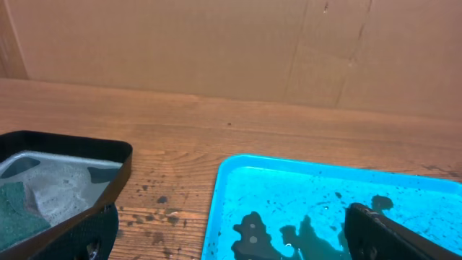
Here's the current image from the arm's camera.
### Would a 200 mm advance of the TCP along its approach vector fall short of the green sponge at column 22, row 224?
no

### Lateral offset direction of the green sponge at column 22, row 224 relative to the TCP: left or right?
left

